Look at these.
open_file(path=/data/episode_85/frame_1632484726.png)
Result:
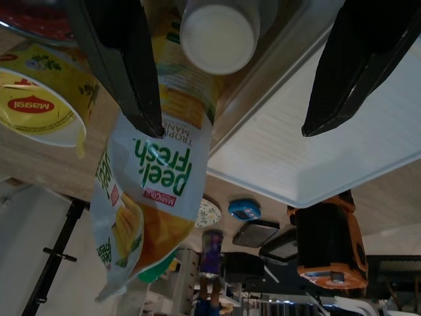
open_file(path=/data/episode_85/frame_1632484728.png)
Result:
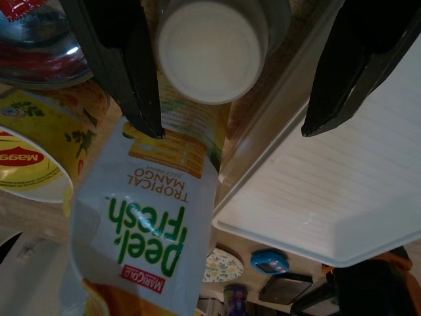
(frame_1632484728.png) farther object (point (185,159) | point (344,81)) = Point (185,159)
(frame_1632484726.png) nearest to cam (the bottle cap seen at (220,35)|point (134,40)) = Point (134,40)
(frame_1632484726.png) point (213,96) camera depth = 21.4 cm
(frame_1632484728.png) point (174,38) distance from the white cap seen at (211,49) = 1.3 cm
